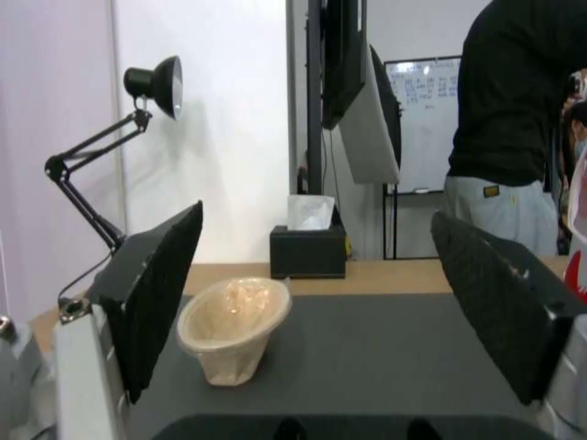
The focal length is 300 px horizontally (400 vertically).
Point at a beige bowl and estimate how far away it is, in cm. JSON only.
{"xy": [227, 324], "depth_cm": 48.6}
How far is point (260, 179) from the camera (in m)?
0.92
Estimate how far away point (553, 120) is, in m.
1.10
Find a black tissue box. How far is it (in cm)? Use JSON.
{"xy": [302, 254], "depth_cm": 78.1}
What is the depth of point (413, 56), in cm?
278.0
